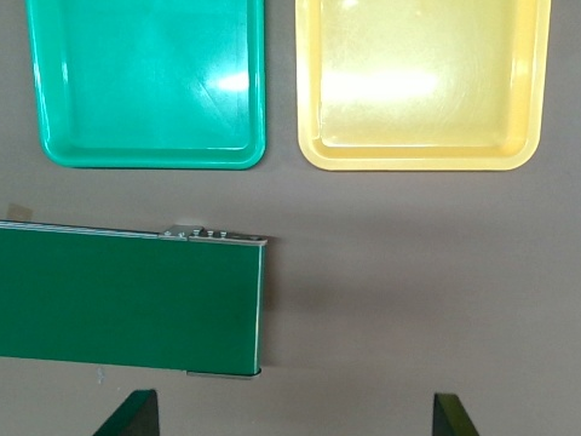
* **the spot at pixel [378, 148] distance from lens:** 53.6 cm
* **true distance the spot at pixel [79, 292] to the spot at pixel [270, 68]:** 32.4 cm
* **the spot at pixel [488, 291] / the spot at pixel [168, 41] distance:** 47.1 cm
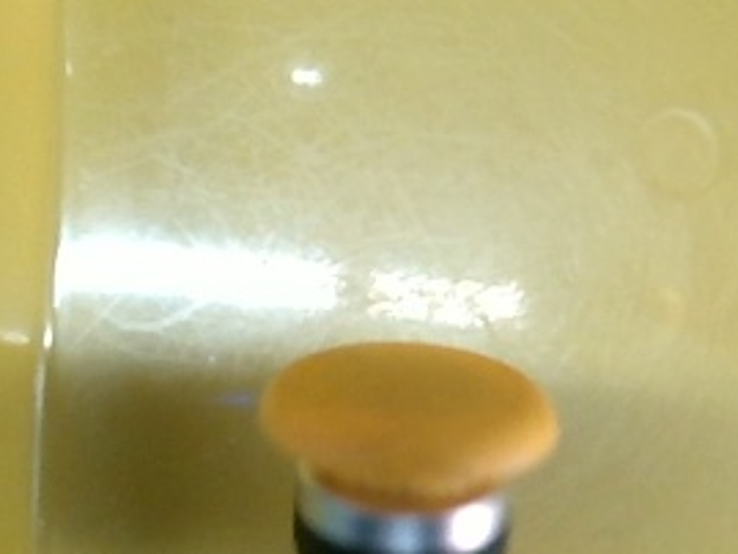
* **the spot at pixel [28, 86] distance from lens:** 17.4 cm
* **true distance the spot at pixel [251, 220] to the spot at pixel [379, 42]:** 3.8 cm
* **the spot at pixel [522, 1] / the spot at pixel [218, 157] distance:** 6.0 cm
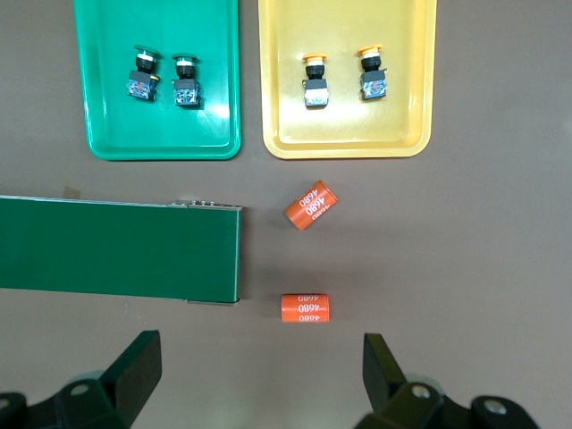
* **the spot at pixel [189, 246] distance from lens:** 54.0 cm
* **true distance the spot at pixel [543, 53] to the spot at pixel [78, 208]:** 76.9 cm
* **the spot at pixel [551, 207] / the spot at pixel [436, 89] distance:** 28.2 cm
